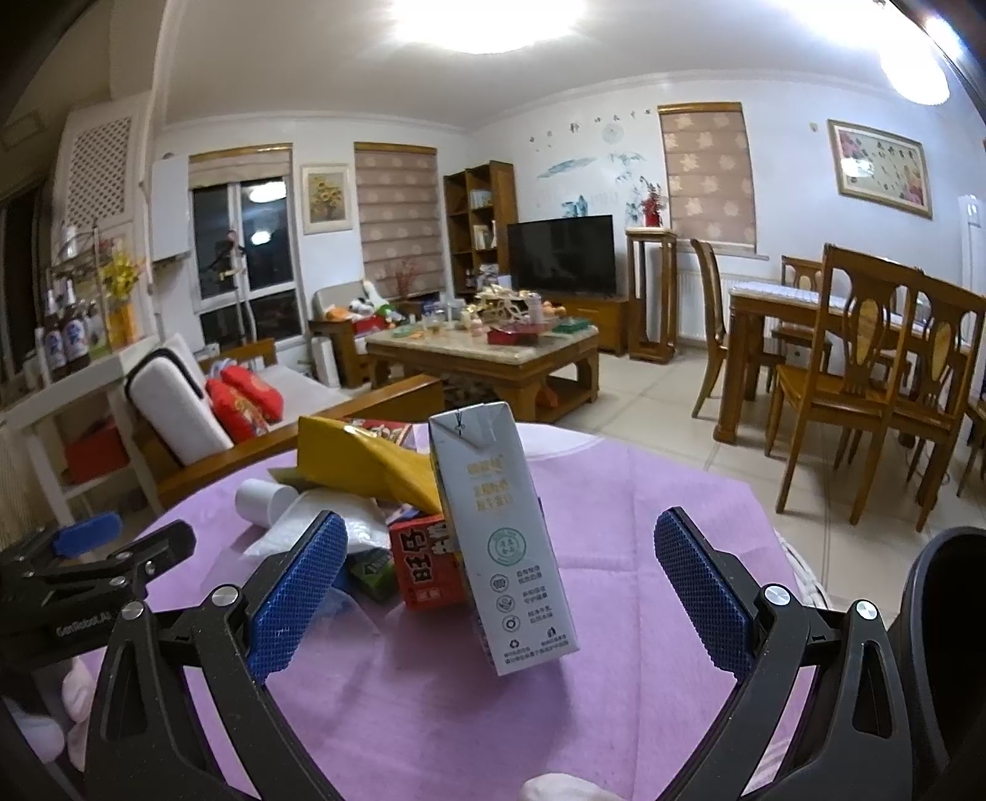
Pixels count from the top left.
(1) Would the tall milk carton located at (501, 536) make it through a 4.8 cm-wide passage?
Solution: yes
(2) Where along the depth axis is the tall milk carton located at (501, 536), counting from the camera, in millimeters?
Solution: ~147 mm
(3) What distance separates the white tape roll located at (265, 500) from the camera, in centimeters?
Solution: ~24.8 cm
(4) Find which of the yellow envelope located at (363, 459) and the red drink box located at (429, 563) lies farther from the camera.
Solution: the yellow envelope
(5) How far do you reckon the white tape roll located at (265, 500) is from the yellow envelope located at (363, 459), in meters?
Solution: ~0.094 m
